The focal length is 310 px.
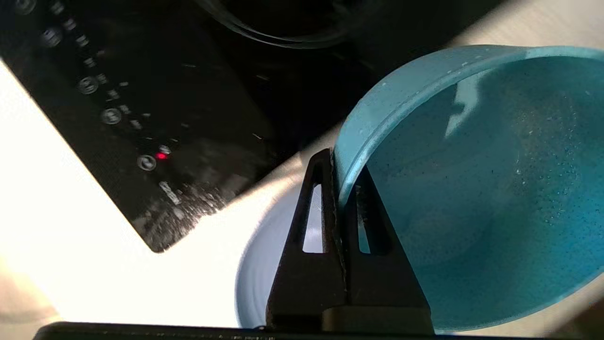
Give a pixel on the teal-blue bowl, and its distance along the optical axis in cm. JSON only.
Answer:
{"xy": [472, 189], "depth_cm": 15.4}

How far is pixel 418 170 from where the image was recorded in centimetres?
15.3

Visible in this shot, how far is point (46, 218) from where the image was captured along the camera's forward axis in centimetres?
25.9

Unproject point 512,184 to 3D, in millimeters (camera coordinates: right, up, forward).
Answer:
(101, -5, 148)

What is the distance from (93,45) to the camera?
0.246 meters

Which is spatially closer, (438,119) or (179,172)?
(438,119)

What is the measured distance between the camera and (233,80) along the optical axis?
10.13 inches

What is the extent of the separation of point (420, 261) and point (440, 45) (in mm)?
209

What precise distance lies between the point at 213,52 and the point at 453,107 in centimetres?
19.6

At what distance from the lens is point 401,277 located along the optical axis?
0.245 ft

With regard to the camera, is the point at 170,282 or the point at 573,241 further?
the point at 170,282

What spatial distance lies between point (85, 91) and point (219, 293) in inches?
8.09

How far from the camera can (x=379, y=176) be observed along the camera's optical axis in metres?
0.152

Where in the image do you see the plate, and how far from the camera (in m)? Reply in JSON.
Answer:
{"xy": [264, 278], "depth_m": 0.271}

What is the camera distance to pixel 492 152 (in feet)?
0.483

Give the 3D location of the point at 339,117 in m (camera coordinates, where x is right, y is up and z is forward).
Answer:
(0.032, 0.049, 0.268)

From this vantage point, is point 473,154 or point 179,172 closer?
point 473,154

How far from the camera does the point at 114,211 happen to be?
262 mm

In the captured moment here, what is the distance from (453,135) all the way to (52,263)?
32.6 centimetres
